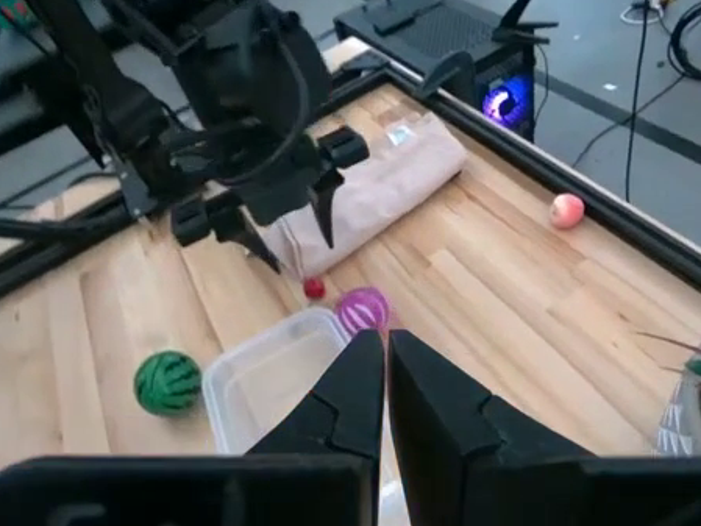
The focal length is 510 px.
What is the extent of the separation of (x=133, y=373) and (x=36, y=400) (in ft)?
0.375

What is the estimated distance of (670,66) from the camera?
2014 millimetres

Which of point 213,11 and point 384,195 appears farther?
point 384,195

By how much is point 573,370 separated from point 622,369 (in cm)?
3.7

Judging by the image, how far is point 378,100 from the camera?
0.758 meters

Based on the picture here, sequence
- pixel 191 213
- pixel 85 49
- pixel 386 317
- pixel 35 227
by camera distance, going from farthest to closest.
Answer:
pixel 35 227
pixel 85 49
pixel 386 317
pixel 191 213

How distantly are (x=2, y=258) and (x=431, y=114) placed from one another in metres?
0.620

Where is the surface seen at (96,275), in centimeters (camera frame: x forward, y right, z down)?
(65.3, -33.2, 1.6)

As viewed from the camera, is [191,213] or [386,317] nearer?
[191,213]

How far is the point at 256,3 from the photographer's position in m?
0.315

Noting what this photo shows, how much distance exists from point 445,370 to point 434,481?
1.8 centimetres

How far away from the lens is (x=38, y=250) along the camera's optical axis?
0.692 metres

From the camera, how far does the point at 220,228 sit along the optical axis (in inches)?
16.98

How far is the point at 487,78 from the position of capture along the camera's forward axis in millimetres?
1151

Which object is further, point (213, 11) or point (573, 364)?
point (573, 364)

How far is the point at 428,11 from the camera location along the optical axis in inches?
50.82

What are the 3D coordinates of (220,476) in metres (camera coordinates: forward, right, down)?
(0.035, -0.009, 0.015)

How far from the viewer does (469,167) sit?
61.4 centimetres

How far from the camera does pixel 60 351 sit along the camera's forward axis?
1.903ft

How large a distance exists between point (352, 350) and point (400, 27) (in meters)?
1.336

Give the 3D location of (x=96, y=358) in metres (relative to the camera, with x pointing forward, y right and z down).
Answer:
(0.559, -0.284, 0.106)

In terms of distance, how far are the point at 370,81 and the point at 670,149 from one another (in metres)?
1.430

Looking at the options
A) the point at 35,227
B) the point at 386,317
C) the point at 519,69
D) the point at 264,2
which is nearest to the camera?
the point at 264,2
